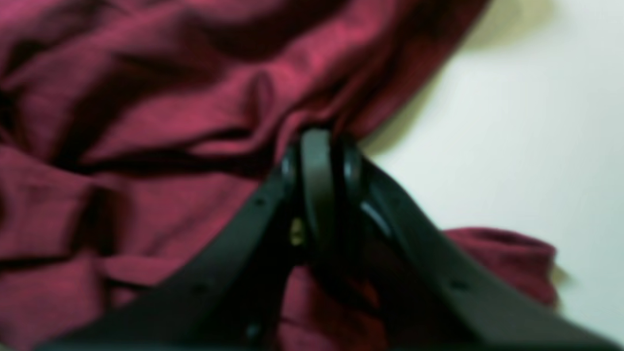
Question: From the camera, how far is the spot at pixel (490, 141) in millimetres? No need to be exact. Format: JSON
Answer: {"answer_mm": 112}

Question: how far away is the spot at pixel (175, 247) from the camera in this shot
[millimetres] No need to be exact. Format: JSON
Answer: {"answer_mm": 127}

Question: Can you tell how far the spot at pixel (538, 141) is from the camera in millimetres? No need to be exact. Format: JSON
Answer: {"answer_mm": 109}

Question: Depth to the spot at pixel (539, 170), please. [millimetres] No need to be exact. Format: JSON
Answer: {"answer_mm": 108}

